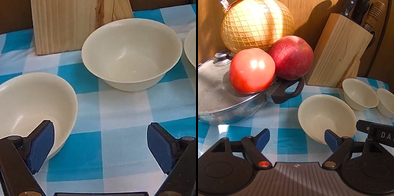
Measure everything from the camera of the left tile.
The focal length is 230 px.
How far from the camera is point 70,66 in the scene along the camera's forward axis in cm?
32.1

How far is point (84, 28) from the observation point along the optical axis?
313 mm

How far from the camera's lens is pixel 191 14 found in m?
0.348

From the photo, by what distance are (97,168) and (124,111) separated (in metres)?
0.072

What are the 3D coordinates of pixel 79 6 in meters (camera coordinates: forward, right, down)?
(0.287, -0.023, -0.117)

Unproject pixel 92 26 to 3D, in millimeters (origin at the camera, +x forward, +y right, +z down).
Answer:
(312, -8, -96)

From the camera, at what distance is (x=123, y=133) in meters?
0.243

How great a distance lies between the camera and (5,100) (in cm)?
25.3

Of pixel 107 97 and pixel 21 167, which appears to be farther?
pixel 107 97

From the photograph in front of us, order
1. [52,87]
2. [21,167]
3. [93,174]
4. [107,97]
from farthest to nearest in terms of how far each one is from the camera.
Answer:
1. [107,97]
2. [52,87]
3. [93,174]
4. [21,167]

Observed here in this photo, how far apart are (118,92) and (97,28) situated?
0.097 m

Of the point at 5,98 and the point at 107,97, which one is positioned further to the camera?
the point at 107,97

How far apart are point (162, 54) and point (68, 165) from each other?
0.166 m

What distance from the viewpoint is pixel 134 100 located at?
26.7cm

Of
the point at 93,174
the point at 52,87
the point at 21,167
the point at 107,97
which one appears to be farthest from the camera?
the point at 107,97

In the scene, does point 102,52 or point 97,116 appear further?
point 102,52

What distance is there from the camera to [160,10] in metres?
0.367

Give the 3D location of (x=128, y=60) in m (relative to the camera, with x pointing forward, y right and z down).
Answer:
(0.299, 0.039, -0.048)

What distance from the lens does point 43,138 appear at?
0.111 m

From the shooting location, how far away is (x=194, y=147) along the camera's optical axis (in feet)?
0.283

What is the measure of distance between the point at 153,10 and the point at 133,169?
270 millimetres

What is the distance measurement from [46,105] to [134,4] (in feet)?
0.753

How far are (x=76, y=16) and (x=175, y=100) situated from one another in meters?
0.165
